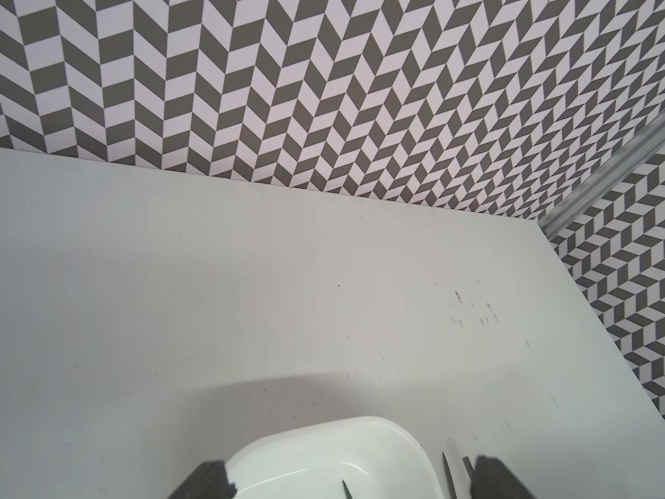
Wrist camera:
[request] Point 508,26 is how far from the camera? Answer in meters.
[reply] 0.395 m
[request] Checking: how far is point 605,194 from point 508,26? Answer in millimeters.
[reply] 440 mm
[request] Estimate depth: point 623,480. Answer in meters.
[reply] 0.424 m
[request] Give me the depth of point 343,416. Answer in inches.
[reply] 12.8 in
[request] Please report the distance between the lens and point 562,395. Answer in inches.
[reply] 18.5 in
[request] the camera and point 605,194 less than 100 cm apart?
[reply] Yes
